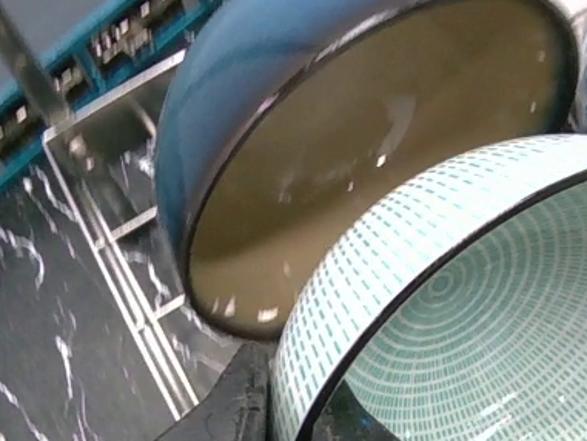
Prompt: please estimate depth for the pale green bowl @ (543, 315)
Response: 161 millimetres

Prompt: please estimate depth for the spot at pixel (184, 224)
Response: 152 millimetres

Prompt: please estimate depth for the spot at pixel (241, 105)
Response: 144 millimetres

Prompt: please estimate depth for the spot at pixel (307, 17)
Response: 144 millimetres

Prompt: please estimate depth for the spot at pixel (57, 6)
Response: 331 millimetres

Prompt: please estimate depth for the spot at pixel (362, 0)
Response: 142 millimetres

